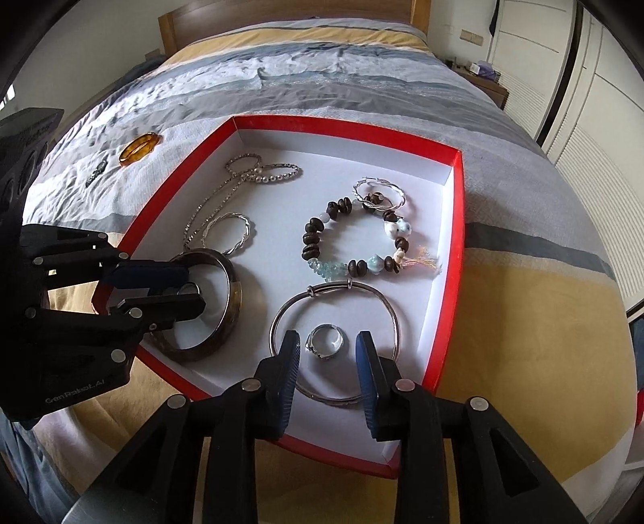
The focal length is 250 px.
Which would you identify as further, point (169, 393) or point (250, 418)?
point (169, 393)

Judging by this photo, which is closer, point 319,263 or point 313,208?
point 319,263

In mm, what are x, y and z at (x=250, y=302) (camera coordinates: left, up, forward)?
(46, -17, 143)

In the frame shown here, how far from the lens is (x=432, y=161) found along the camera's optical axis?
0.167 metres

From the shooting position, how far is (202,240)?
6.53 inches

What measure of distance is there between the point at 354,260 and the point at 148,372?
0.149 meters

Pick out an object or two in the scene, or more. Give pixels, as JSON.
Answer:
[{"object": "thin silver hoop", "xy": [397, 322]}, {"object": "silver ring", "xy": [325, 342]}, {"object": "brown bead bracelet", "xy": [354, 241]}]

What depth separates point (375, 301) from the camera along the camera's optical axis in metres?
0.141

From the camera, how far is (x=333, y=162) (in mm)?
197

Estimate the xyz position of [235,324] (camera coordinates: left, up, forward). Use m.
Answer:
(0.054, -0.029, 0.136)

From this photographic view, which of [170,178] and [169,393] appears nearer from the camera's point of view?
[169,393]

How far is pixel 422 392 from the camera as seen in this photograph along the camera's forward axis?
0.225 ft

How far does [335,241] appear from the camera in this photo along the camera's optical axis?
6.29 inches

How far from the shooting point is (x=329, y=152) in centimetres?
19.7

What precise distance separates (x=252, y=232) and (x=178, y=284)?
63mm

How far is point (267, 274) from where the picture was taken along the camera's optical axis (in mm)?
152

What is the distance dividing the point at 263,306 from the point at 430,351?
0.096 metres

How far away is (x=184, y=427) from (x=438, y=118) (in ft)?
1.239
